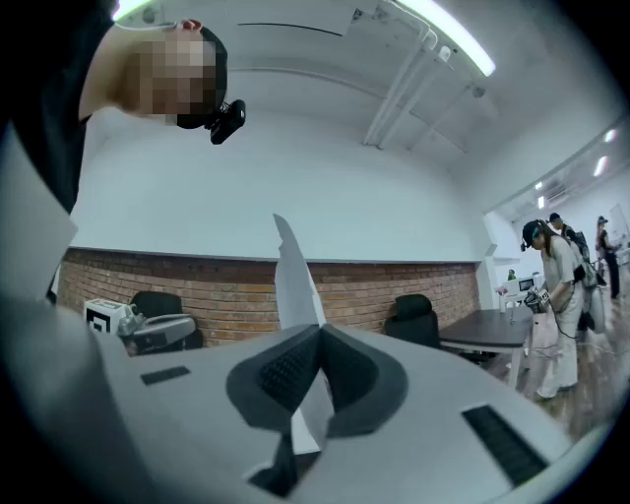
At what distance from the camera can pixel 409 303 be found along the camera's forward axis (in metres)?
0.978

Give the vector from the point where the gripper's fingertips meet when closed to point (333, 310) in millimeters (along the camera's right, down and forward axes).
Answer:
(109, 358, 855)

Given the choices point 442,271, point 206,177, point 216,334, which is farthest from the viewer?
point 442,271

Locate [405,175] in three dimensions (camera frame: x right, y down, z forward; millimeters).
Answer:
(1001, -862, 1454)

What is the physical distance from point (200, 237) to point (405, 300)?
57.73 inches

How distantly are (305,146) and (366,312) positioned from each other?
1.513 meters

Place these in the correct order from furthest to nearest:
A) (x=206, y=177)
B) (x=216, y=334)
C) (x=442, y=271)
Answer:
1. (x=442, y=271)
2. (x=206, y=177)
3. (x=216, y=334)

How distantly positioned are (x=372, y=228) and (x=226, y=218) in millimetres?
1021

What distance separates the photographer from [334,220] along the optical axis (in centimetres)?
101.5

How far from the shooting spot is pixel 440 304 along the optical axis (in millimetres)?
1197

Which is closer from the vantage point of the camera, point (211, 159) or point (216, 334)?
point (216, 334)

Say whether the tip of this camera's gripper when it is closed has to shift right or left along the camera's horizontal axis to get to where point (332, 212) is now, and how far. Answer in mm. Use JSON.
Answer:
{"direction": "right", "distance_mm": 107}

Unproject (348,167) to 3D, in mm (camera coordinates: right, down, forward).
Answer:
(283, -760, 1239)

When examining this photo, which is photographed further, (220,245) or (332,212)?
(332,212)

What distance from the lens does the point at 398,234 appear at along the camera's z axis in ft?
3.707

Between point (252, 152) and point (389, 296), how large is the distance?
163.8 cm

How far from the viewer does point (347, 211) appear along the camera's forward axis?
3.514 feet

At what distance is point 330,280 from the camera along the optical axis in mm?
1023

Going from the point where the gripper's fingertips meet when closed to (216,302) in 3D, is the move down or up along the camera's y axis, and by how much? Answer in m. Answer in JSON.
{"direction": "down", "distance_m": 0.277}

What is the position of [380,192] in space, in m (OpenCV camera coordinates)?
(0.568, -0.529, 1.237)

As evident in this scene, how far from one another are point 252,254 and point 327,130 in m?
1.549

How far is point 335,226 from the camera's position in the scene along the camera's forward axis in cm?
99.9

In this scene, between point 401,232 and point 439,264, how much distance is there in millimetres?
731

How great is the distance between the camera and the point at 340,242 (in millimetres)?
971

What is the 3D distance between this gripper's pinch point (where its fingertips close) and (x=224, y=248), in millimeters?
864

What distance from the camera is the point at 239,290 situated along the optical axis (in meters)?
0.857
